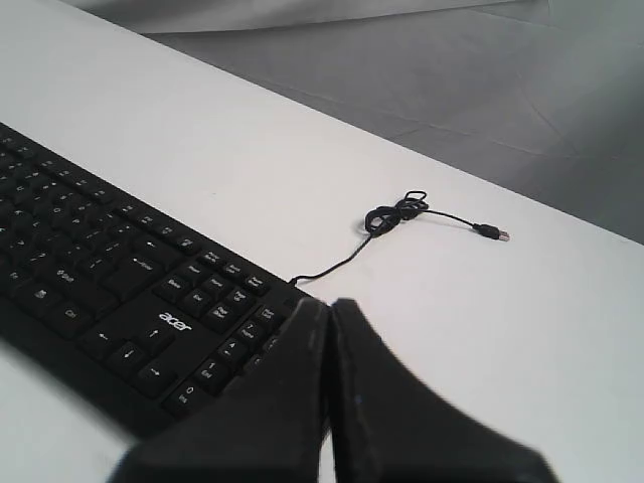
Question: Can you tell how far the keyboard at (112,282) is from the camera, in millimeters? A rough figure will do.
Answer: 319 millimetres

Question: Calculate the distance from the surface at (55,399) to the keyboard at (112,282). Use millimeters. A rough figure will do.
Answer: 76 millimetres

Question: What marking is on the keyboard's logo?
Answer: The word "acer" in white

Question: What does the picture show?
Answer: A black keyboard with a bundled cable lies on a white table, with the dark gripper visible at the bottom of the view.

